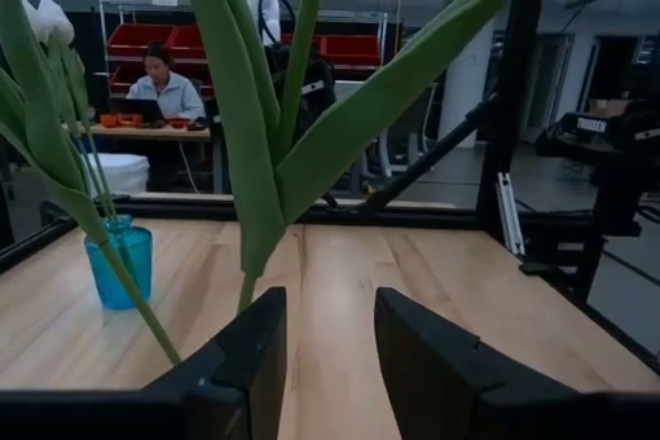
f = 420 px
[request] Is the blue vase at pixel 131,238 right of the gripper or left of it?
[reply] left
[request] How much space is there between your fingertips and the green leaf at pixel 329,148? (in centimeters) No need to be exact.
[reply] 4 centimeters
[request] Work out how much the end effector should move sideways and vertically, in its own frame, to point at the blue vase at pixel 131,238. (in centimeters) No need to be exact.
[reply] 20 centimeters left, 10 centimeters down
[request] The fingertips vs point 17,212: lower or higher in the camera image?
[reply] lower
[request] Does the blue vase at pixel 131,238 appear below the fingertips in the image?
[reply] no
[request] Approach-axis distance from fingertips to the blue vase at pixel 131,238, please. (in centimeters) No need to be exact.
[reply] 33 centimeters
